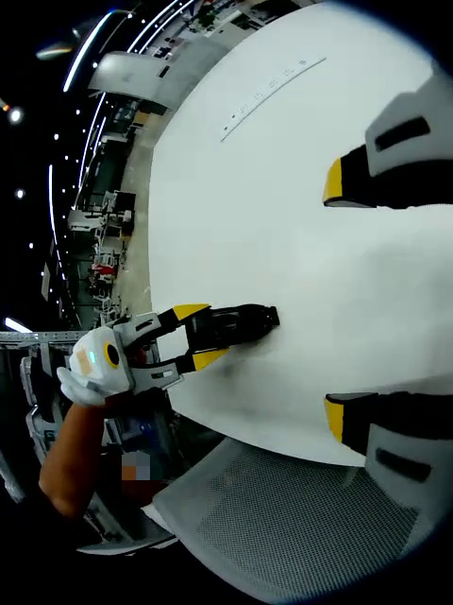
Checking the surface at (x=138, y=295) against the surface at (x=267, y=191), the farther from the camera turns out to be the surface at (x=138, y=295).
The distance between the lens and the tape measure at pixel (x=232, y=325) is 21.6cm.
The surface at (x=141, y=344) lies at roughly 23.3cm from the camera.
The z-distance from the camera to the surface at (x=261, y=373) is 26.0cm.
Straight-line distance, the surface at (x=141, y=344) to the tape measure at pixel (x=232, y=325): 12.2cm.
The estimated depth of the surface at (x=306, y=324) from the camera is 20.8cm.
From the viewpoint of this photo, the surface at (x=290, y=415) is 21.9cm away.
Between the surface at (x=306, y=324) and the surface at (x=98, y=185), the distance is 661.4cm.
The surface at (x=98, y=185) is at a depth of 418.9cm.
